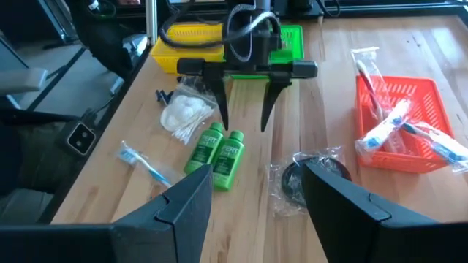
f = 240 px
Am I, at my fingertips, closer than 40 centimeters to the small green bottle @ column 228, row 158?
yes
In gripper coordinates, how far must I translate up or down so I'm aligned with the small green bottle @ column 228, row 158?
It's 10.7 centimeters down.
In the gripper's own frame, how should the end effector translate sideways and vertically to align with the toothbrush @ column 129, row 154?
In the gripper frame, pointing the fingers straight at the toothbrush @ column 129, row 154 calls for a shift of 19.1 centimeters left and 11.7 centimeters down.
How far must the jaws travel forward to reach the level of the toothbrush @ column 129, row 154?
About 25.2 centimeters, forward only.
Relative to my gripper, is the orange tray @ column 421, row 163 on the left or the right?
Confirmed: right.
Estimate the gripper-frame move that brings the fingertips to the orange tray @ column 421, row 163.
Move 22.3 centimeters right, 8.8 centimeters down and 17.0 centimeters forward.
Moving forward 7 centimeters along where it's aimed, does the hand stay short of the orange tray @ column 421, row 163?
yes
